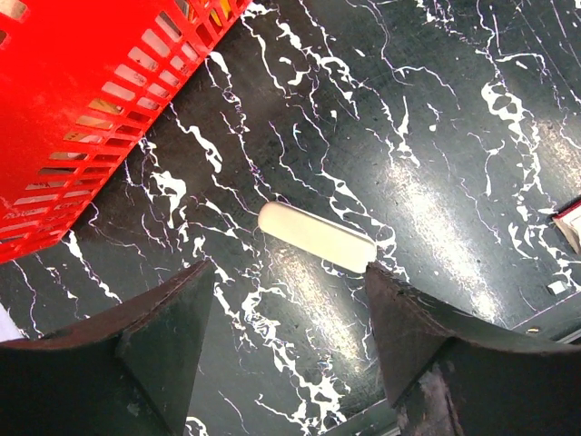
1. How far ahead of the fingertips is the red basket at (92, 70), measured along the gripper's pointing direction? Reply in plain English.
Moving straight along its axis, the tool tip reaches the level of the red basket at (92, 70) after 13.1 cm.
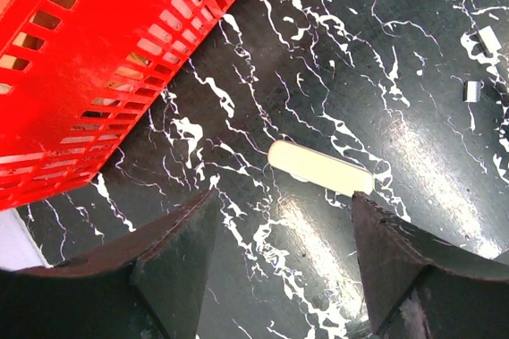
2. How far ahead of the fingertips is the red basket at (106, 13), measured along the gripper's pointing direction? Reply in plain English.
Moving straight along its axis, the tool tip reaches the level of the red basket at (106, 13) after 13.6 cm.
